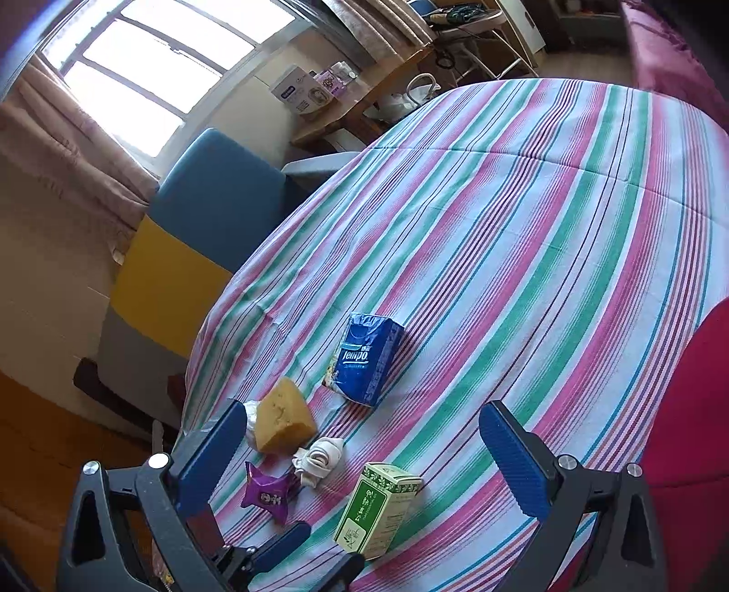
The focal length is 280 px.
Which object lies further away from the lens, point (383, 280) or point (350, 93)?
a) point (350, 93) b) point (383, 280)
a)

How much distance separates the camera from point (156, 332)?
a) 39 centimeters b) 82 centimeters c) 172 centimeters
b)

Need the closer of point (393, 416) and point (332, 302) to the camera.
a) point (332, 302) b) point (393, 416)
b)

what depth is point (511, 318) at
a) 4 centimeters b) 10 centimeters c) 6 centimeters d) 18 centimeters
d)

